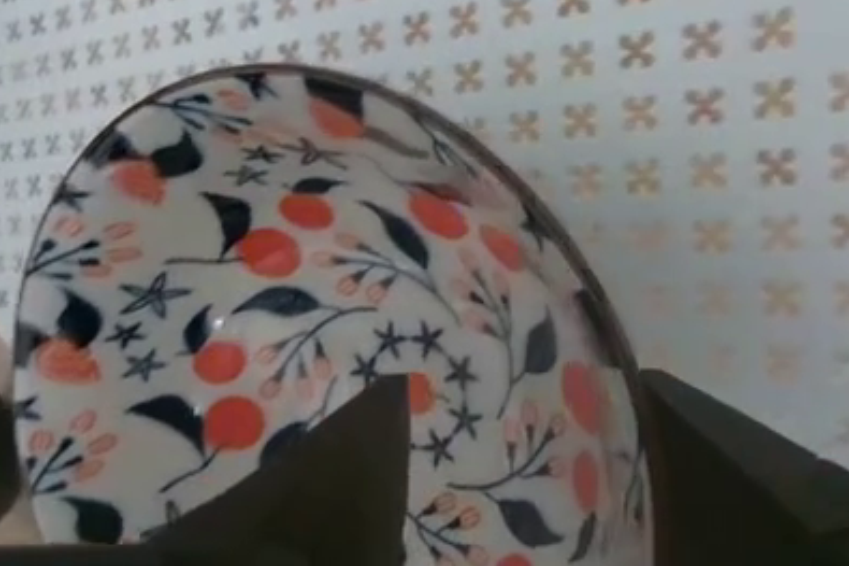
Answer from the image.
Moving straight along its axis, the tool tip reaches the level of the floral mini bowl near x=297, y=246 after 0.040 meters.
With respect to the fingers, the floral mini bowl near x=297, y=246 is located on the left.
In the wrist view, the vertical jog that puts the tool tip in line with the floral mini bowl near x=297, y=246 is 0.013 meters up.
